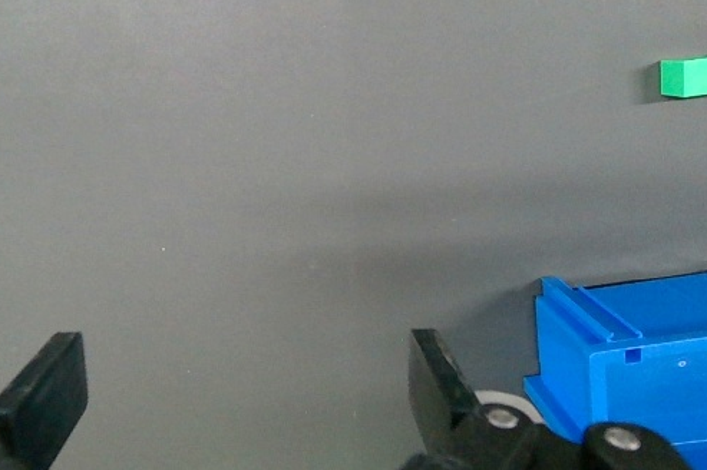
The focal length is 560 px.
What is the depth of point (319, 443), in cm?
62.8
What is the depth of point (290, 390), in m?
0.617
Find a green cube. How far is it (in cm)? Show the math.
Position in the image: (686, 79)
Opposite edges: (689, 59), (692, 96)
Size in pixels = sqrt((692 - 689)^2 + (96 - 59)^2) = 37 px
Real size ≈ 3.5 cm
Depth = focal length * real size / size in pixels = 560 * 3.5 / 37 = 53.0 cm
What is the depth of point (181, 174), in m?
0.574
